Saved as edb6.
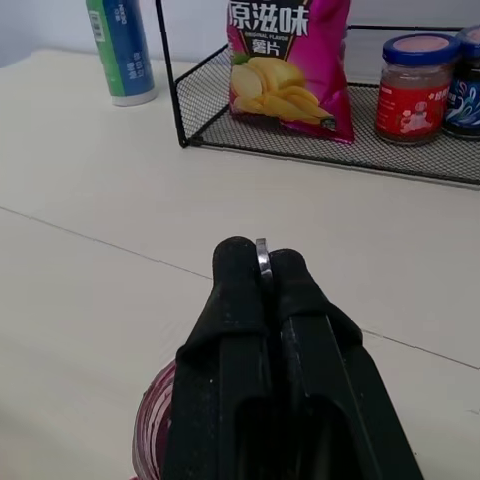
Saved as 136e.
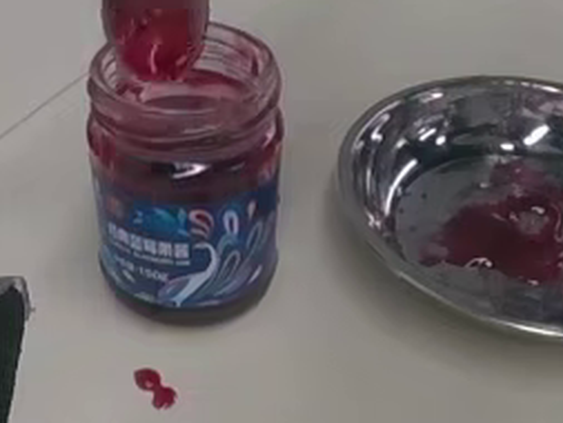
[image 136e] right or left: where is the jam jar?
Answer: Left.
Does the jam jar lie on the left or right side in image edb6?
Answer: Right.
